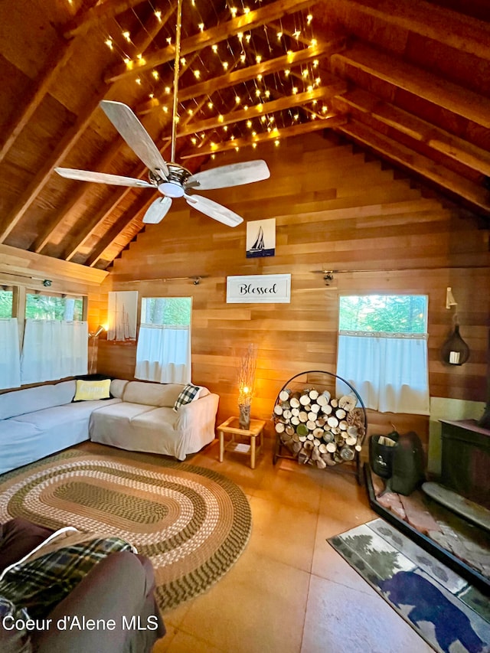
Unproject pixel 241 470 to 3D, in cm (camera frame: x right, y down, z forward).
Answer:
(-4, 171, 322)

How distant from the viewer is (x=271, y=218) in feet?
12.7

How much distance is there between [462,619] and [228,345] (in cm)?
324

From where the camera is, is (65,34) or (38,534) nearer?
(38,534)

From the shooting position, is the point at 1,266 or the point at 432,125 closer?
the point at 432,125

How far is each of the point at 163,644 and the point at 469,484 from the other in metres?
2.63

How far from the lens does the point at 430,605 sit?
5.43 ft

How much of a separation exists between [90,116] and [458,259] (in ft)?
13.7

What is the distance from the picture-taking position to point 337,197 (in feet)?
11.7

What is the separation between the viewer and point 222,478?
304cm

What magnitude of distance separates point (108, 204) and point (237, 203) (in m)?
1.87

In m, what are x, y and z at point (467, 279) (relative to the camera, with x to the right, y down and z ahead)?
(2.47, -0.52, 3.01)

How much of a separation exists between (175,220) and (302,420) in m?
3.61

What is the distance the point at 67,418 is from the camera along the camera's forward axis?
11.8 feet

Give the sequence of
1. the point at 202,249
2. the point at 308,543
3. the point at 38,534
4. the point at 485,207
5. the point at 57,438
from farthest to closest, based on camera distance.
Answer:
the point at 202,249
the point at 57,438
the point at 485,207
the point at 308,543
the point at 38,534

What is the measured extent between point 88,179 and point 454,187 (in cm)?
331

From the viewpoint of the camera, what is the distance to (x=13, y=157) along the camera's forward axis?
9.57 feet

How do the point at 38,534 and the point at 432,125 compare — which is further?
the point at 432,125

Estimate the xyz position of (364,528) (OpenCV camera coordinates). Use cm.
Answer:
(101, 172, 230)

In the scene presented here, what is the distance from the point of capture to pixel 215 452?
3.66 metres

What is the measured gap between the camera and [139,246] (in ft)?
15.7

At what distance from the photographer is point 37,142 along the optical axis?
2.92 m

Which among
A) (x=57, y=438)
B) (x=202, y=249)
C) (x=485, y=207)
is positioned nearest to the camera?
(x=485, y=207)
